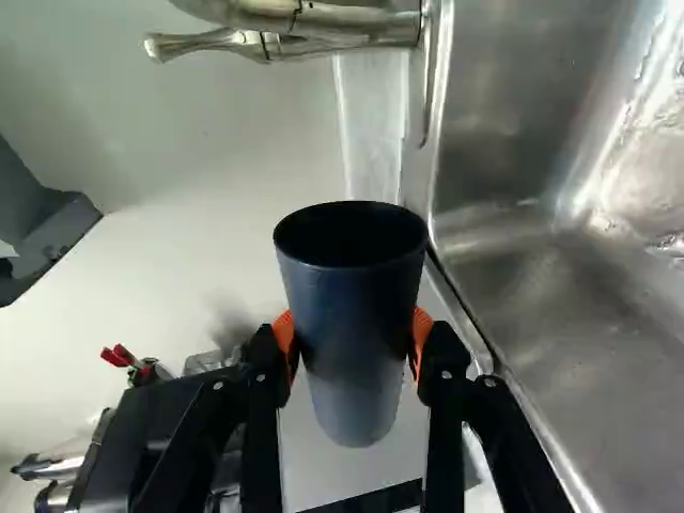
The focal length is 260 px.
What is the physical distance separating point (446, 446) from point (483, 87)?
32.8cm

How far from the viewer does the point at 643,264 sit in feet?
0.897

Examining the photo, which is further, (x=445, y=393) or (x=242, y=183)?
(x=242, y=183)

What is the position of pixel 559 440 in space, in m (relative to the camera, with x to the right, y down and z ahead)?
(0.174, 0.146, 0.210)

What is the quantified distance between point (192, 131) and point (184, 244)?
8.56 inches

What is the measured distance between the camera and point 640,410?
214 millimetres

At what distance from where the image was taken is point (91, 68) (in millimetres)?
315

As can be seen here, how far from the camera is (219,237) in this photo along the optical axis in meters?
0.509

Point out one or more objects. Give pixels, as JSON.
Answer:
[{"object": "cup", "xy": [353, 310]}]

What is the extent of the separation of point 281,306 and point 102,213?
394 mm

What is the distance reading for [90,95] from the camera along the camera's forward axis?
0.332 m

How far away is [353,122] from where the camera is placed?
39.4 centimetres

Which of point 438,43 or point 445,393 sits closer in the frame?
point 445,393

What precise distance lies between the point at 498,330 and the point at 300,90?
420mm

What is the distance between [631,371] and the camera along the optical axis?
0.234m

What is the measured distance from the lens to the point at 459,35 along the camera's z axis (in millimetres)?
239

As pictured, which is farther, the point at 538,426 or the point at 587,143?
the point at 587,143

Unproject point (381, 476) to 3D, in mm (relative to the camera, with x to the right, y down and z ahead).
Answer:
(42, 303, 368)
